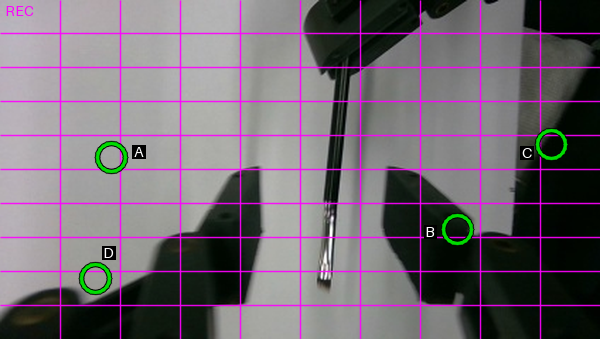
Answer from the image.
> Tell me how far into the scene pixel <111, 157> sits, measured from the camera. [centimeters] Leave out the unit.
20.4
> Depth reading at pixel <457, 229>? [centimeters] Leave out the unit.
7.1
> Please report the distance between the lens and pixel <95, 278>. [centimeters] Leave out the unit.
20.3
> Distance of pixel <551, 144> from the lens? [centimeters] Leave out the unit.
23.4
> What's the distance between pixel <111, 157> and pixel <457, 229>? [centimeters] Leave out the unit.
21.1
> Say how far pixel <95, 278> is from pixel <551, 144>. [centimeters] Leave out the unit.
34.3
